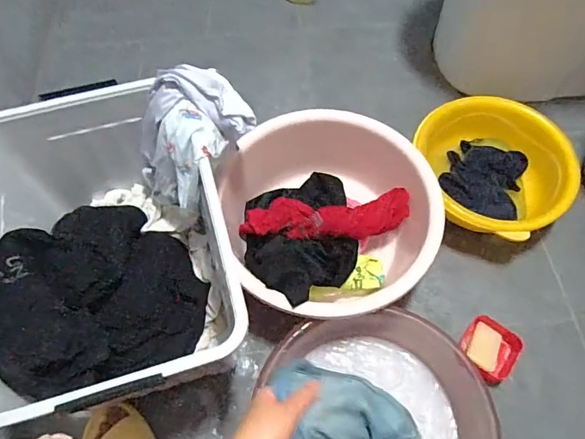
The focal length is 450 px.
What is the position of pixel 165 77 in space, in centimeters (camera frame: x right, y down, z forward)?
(-18.5, -20.7, 65.8)

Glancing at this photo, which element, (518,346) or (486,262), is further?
(486,262)

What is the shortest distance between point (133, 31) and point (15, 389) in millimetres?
989

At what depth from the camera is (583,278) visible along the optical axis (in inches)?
33.17

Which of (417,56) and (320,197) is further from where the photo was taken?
(417,56)

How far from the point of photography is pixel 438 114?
889 millimetres

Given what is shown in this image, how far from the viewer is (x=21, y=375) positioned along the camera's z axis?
0.55 meters

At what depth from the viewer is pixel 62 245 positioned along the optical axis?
2.224ft

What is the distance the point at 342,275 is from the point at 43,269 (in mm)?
453

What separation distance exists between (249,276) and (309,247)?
0.13 metres

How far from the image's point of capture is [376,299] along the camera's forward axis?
68.7cm

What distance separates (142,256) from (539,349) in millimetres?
705

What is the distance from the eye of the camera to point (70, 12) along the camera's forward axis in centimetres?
117.8

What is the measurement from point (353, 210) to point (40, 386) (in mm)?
537

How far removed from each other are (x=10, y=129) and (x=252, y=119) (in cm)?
35.6

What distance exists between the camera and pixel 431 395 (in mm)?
714

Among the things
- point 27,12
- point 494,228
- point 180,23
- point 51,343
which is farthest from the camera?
point 180,23

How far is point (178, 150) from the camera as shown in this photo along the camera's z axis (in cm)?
66.2

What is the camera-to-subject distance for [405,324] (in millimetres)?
783

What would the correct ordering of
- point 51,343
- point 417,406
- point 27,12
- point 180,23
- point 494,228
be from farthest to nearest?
1. point 180,23
2. point 27,12
3. point 494,228
4. point 417,406
5. point 51,343

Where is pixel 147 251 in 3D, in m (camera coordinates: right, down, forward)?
(-0.254, 0.055, 0.791)

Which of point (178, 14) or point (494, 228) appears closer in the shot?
point (494, 228)

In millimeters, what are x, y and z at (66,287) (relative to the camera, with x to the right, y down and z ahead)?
(-331, 100, 662)
